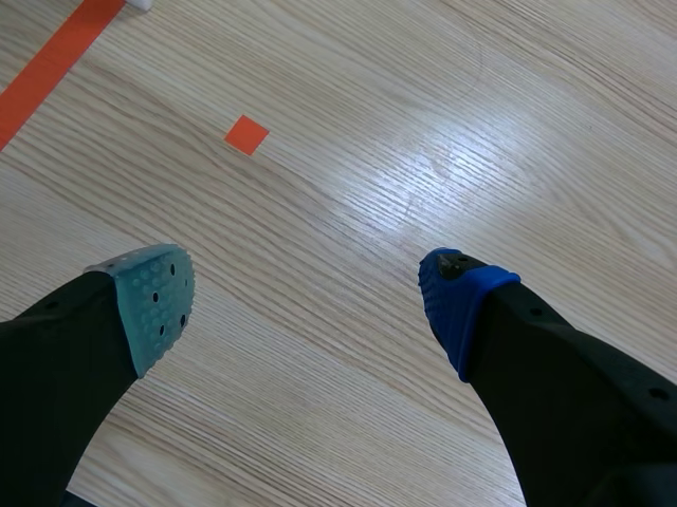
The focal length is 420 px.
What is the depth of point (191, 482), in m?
0.215
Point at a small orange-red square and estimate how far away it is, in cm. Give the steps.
Pixel: (248, 134)
Endpoints: (233, 126), (259, 144)
Span in pixels = sqrt((259 - 233)**2 + (144 - 126)**2) = 32 px
Physical span ~ 1.9 cm
Depth = focal length * physical span / span in pixels = 420 * 1.9 / 32 = 24.9 cm
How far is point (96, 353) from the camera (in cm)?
8.8
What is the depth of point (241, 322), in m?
0.234
